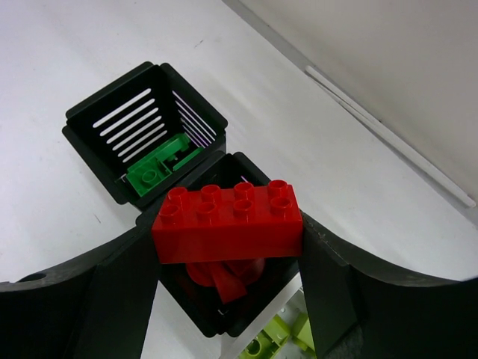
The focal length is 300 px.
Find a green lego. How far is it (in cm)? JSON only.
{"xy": [148, 172], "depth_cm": 25.0}
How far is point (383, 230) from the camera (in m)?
0.285
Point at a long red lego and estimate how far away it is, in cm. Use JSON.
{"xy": [246, 221], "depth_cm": 12.1}
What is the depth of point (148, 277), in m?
0.122
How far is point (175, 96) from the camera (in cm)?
22.7
